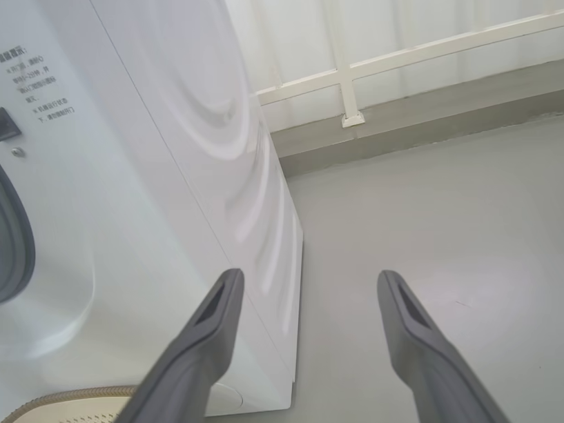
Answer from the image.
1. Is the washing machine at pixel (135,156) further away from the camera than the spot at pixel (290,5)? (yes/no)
No.
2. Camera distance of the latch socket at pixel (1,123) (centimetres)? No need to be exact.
27 cm.
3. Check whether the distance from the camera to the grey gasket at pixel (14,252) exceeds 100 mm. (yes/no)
Yes.
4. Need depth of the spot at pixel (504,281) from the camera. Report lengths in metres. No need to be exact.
0.56 m.
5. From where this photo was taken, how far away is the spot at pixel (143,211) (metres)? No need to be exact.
0.28 m.
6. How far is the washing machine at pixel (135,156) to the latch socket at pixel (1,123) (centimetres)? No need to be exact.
11 cm.
